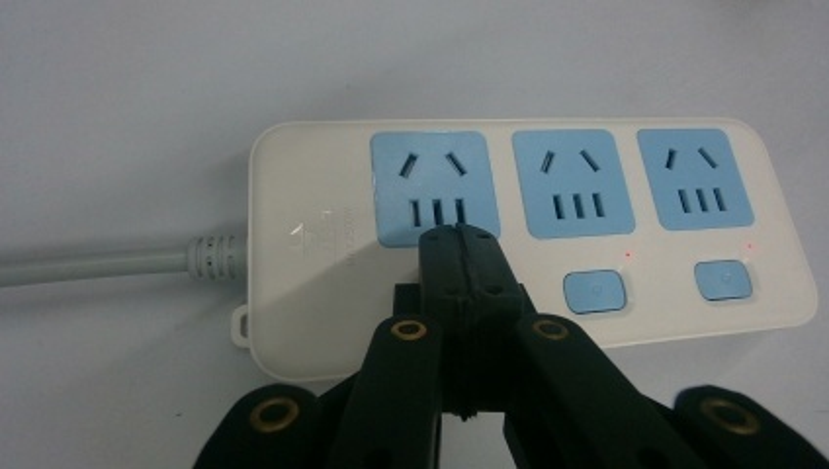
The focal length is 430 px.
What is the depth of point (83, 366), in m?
0.123
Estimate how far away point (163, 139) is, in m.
0.145
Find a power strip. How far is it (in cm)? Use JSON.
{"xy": [628, 206], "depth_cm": 12.7}
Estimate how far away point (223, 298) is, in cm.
13.2
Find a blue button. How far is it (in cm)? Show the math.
Position in the image: (595, 288)
Endpoints: (592, 272), (596, 311)
Apparent size = √((596 − 592)² + (311 − 272)²) = 39 px
Physical size ≈ 1.1 cm
Depth = focal length × physical size / apparent size = 430 × 1.1 / 39 = 12.1 cm
